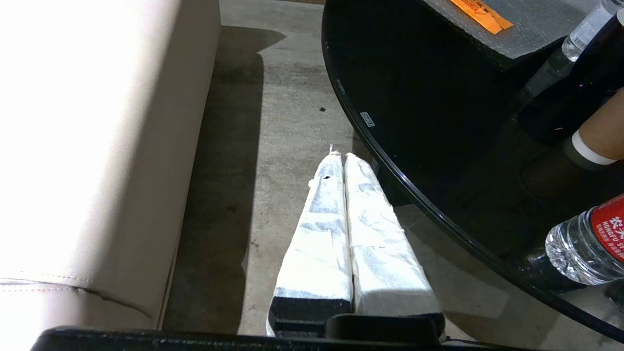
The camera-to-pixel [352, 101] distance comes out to 0.421 metres.
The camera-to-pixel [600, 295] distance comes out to 0.320 metres.
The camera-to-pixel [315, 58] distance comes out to 1.111 metres.
